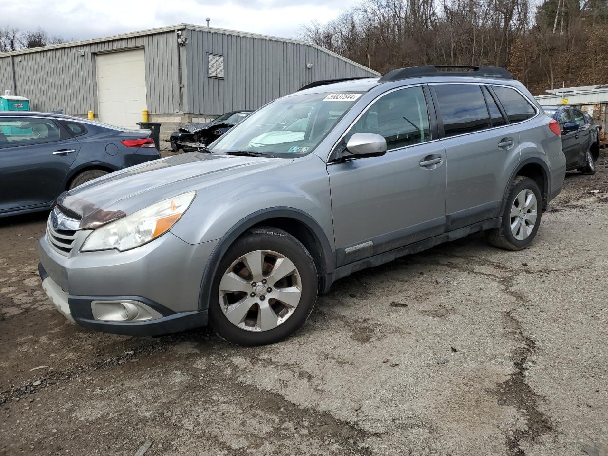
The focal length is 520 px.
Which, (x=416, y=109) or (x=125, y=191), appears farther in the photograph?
(x=416, y=109)

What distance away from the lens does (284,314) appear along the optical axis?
10.8ft

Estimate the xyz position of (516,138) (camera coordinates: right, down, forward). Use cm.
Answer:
(201, -85, 494)

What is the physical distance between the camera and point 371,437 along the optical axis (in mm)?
2361

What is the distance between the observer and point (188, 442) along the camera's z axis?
7.73 ft

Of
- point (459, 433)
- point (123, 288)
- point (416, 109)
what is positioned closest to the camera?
point (459, 433)

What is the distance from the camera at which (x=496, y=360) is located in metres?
3.05

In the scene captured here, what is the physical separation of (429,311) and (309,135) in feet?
5.09

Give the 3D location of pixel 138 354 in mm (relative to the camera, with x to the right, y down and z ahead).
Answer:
(-1019, 778, 3230)

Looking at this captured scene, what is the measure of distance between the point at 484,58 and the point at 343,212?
1644 inches

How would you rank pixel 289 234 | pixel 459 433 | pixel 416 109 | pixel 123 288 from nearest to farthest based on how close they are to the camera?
pixel 459 433, pixel 123 288, pixel 289 234, pixel 416 109

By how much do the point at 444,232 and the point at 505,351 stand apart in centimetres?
139

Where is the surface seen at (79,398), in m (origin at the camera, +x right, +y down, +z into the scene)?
(-1.17, 0.89, 2.74)

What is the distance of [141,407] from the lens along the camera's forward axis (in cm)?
264

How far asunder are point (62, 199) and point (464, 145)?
124 inches

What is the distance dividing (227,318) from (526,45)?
41.4 meters

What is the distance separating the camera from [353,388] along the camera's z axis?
277 centimetres

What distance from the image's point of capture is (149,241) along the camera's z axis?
111 inches

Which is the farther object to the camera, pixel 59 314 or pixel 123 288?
pixel 59 314

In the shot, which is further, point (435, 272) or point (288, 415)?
point (435, 272)

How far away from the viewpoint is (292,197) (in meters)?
3.30

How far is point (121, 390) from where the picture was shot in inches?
111

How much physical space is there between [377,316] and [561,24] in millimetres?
43662
